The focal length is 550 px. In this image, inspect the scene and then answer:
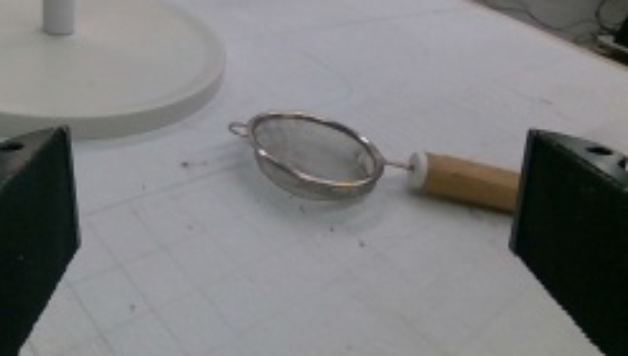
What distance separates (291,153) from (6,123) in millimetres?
141

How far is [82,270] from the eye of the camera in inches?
7.63

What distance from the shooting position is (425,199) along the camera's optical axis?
0.963 feet

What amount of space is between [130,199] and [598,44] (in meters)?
3.25

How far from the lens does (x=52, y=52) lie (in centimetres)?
29.3

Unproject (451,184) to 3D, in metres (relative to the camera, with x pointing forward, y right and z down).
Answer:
(0.287, 0.067, 0.002)

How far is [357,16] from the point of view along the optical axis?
51.4 centimetres

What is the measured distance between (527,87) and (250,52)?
0.23 m

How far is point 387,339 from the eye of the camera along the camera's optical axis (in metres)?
0.21

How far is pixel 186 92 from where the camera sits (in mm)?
296

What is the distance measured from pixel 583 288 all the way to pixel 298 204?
0.18 m

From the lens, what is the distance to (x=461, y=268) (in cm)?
25.6

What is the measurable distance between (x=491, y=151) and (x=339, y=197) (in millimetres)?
136

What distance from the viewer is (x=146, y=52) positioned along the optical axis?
1.062 feet

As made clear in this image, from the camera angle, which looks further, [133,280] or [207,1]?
[207,1]

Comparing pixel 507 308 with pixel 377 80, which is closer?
pixel 507 308

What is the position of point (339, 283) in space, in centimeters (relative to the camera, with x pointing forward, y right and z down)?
(22.6, 0.9, 4.1)

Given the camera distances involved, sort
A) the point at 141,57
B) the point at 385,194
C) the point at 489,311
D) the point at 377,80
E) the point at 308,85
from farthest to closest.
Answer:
the point at 377,80 → the point at 308,85 → the point at 141,57 → the point at 385,194 → the point at 489,311

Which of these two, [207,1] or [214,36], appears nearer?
[214,36]

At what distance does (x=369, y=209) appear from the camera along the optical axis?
0.27 meters

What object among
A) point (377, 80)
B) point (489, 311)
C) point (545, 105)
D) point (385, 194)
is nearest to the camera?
point (489, 311)

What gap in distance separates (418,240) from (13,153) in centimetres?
20.6

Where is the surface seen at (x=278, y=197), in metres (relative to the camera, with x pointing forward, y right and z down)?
(0.261, -0.018, 0.009)
